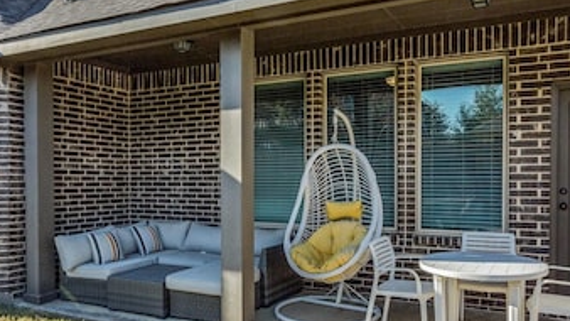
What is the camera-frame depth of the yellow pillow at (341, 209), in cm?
524.4
